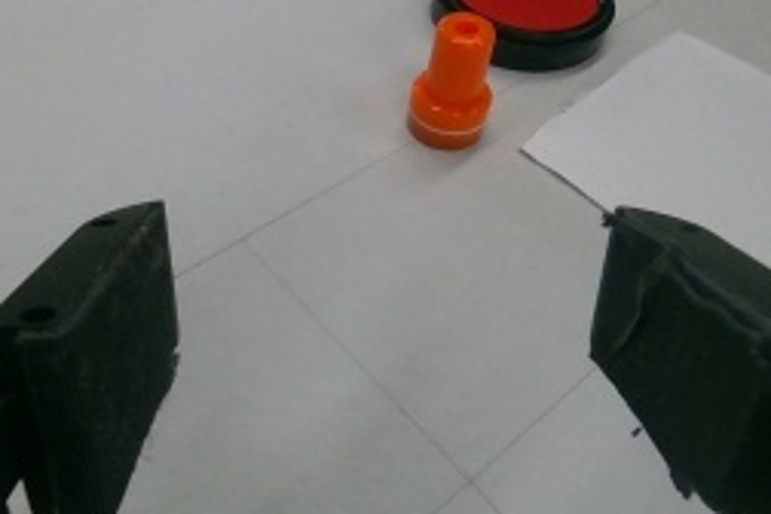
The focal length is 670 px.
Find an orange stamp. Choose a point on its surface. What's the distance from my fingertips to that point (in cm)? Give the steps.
Where the fingertips would meet: pixel (372, 283), depth ~ 10.8 cm
Orange stamp: pixel (454, 84), depth ~ 20.1 cm
Ahead = object depth - fingertip depth = 20.1 - 10.8 = 9.3 cm
Right of the fingertips ~ 2.9 cm
Down from the fingertips ~ -6.5 cm
Straight-line distance = sqrt(ahead**2 + right**2 + down**2) = sqrt(9.3**2 + 2.9**2 + (-6.5)**2) = 11.7 cm
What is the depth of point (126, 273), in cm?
9.3
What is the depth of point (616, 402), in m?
0.17
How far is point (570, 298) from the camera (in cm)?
18.6
